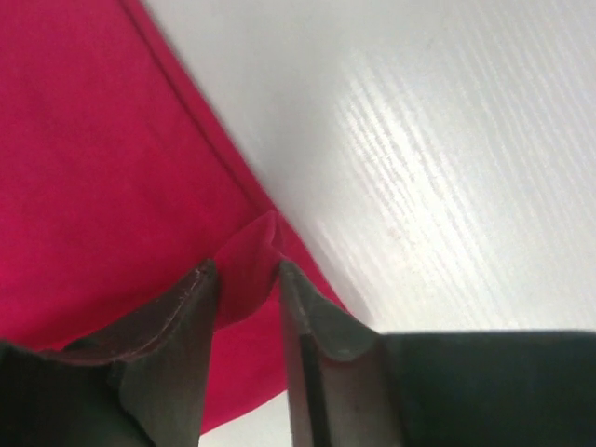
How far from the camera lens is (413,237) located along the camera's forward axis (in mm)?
176

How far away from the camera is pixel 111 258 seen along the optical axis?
0.602ft

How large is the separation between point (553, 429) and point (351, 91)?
144 mm

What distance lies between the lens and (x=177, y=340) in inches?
3.06

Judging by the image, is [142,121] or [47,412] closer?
[47,412]

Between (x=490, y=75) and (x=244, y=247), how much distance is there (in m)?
0.12

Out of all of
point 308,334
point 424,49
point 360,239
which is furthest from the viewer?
point 360,239

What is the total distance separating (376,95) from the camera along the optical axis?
0.16 metres

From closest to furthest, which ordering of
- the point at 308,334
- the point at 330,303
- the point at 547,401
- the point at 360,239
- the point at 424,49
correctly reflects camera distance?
the point at 547,401
the point at 308,334
the point at 330,303
the point at 424,49
the point at 360,239

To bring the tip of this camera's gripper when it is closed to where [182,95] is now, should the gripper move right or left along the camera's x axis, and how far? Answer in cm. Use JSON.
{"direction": "left", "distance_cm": 2.8}

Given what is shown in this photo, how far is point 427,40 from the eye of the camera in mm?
153

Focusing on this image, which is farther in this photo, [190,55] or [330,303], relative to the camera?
[190,55]

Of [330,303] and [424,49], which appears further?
[424,49]

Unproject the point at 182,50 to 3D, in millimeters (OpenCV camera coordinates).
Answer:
(-47, -69, 156)

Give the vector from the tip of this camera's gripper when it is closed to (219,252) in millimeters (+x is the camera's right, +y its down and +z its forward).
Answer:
(-16, -4, 26)

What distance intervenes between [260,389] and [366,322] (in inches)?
2.47

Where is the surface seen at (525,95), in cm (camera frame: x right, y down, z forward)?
(8.6, -4.8, 15.7)

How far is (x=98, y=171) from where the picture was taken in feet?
0.56

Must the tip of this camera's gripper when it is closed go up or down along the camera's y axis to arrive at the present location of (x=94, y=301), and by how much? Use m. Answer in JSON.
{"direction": "down", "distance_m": 0.021}

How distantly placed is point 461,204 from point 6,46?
0.20 metres

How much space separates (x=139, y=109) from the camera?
162 mm

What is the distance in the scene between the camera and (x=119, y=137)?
0.547 feet

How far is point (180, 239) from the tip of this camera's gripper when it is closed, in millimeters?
47

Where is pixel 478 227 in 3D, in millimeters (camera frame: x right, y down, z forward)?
(75, 2, 174)

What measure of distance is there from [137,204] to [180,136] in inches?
1.49

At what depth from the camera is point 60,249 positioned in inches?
7.24

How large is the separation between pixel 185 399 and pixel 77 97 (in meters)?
0.14
